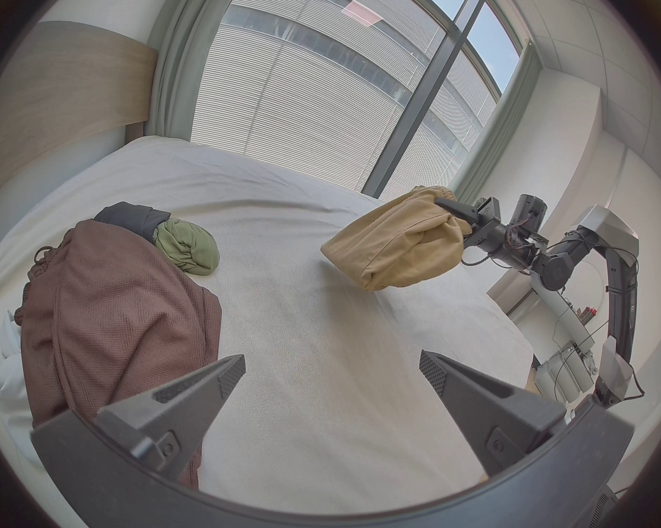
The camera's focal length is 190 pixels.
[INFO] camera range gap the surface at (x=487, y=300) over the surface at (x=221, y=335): 58 cm
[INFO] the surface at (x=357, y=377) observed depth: 26 cm
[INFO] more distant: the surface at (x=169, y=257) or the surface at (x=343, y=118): The surface at (x=343, y=118)
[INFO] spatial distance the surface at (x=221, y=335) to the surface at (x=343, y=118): 140 cm
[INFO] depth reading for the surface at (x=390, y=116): 115 cm
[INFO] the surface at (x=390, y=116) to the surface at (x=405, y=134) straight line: 18 cm
